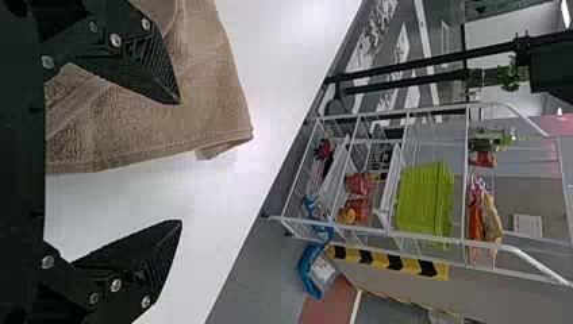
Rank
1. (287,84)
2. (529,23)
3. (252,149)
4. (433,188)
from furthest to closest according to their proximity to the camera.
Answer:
(529,23)
(433,188)
(287,84)
(252,149)

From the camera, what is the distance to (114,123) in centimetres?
20.4

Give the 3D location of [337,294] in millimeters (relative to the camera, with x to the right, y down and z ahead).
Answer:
(369, 1073, 2333)

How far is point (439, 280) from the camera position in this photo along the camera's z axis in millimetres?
1762

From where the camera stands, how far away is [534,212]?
1.638 metres

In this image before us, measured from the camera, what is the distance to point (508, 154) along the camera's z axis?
1794 mm

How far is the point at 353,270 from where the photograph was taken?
2226 millimetres

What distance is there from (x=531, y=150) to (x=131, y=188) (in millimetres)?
2131

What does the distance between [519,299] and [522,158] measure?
79.5 centimetres

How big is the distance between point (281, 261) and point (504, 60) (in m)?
10.634

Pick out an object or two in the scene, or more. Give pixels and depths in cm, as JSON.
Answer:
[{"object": "towel", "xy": [195, 101], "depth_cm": 24.5}]

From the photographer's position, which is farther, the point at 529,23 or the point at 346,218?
the point at 529,23

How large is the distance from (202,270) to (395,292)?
7.687 feet

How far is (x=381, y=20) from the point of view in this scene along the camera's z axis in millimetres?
3136

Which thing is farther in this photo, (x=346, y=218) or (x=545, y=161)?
(x=545, y=161)

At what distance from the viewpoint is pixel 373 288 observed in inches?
93.08

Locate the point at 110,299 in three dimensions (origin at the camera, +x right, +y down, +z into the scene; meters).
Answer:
(-0.080, 0.062, 0.129)

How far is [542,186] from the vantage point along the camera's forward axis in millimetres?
1707
